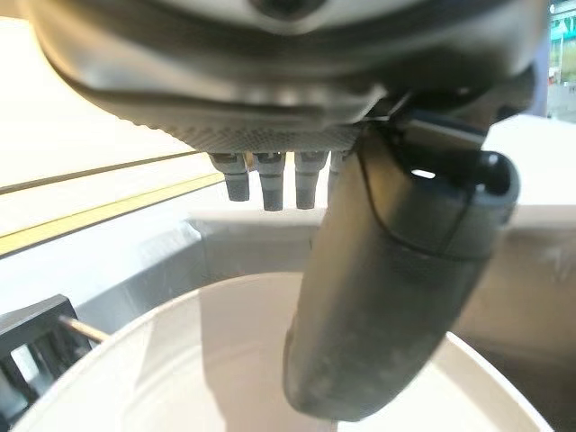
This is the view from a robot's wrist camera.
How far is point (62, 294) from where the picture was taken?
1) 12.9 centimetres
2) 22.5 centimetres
2) 22.5 centimetres
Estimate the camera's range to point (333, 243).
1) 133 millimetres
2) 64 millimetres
2) 64 millimetres
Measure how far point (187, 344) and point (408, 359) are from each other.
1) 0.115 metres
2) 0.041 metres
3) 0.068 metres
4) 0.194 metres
1) 0.115 metres
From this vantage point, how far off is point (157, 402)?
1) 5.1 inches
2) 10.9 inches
1) 5.1 inches
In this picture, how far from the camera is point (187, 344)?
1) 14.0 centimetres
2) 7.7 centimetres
1) 14.0 centimetres
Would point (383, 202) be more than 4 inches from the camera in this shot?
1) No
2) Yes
1) No
